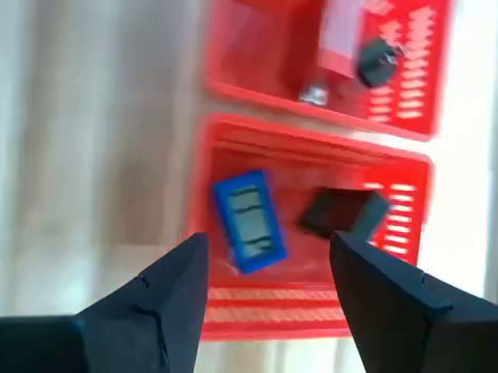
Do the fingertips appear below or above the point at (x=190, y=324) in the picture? Above.
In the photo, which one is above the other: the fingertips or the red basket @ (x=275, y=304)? The fingertips.
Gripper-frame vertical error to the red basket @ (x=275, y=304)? Down 8.9 centimeters.
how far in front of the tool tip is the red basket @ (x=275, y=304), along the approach ~7.7 centimeters.
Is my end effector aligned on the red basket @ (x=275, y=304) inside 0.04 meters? No.
